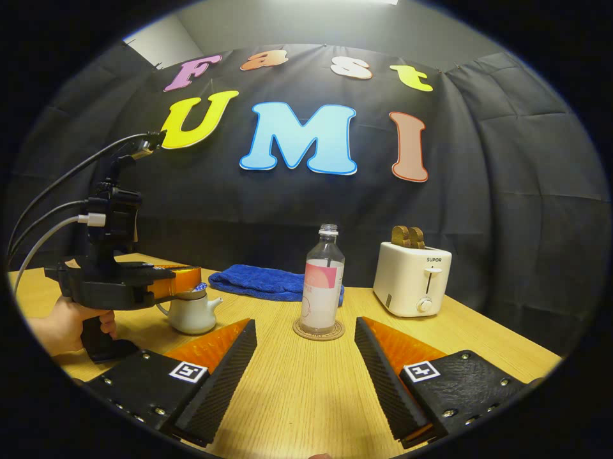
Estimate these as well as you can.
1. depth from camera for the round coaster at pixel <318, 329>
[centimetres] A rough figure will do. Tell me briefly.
I'd say 29 centimeters.
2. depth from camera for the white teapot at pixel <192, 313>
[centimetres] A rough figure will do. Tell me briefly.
I'd say 23 centimeters.
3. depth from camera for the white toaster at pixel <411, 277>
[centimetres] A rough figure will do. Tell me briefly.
I'd say 34 centimeters.
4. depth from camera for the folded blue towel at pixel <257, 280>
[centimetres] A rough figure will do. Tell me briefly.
I'd say 46 centimeters.
